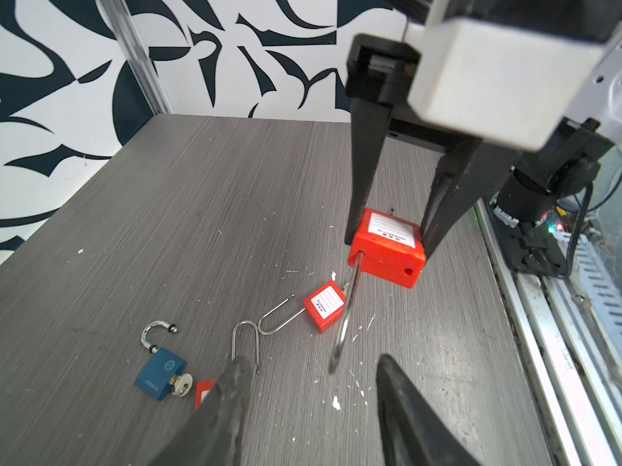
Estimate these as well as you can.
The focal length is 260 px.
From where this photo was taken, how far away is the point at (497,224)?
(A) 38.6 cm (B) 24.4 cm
A
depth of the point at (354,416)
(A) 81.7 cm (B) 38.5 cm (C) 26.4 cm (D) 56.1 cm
C
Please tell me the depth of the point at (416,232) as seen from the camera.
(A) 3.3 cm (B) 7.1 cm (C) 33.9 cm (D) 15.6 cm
D
